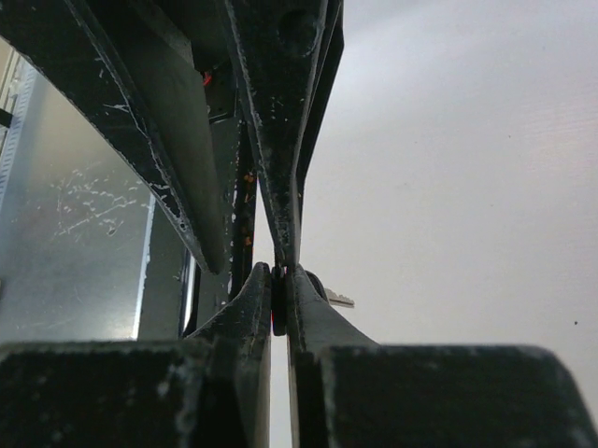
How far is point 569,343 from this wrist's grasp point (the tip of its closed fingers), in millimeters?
260

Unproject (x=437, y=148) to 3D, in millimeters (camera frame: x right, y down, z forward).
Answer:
(129, -70, 382)

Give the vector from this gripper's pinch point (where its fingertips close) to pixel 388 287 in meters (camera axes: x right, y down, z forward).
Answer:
(0.086, 0.039, 0.211)

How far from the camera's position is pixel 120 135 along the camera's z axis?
3.64 inches

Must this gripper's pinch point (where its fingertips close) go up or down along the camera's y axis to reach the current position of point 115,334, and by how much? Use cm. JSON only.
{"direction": "down", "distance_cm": 11.2}

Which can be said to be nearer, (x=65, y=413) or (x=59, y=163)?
(x=65, y=413)

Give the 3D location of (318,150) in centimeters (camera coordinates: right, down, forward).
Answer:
(2.0, -7.9, 43.5)

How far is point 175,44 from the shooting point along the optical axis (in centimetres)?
11.1

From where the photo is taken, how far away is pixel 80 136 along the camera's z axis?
61.3 centimetres

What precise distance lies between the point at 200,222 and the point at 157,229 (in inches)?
15.55

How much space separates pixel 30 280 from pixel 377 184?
503 millimetres

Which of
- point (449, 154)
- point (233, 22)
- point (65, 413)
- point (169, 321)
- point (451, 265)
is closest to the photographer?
point (65, 413)

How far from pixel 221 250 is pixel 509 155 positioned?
12.19 inches

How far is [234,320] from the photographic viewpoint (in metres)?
0.092

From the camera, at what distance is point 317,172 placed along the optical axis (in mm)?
426

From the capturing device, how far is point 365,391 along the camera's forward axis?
34mm

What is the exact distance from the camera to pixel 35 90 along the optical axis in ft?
2.364

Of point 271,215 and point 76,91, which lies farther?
point 271,215

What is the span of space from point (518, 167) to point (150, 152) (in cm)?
33.7

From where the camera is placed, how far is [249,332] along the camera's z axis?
8.5 cm

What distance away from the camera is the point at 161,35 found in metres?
0.101

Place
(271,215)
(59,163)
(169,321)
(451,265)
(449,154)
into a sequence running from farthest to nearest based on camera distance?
1. (59,163)
2. (169,321)
3. (449,154)
4. (451,265)
5. (271,215)

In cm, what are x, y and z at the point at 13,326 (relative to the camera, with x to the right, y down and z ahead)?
(-40.0, 14.3, 54.0)

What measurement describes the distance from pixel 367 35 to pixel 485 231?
258mm

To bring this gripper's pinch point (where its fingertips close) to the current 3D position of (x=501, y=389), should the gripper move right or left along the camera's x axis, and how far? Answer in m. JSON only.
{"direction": "right", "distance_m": 0.024}

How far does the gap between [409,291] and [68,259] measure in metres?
0.452

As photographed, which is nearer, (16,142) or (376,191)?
(376,191)
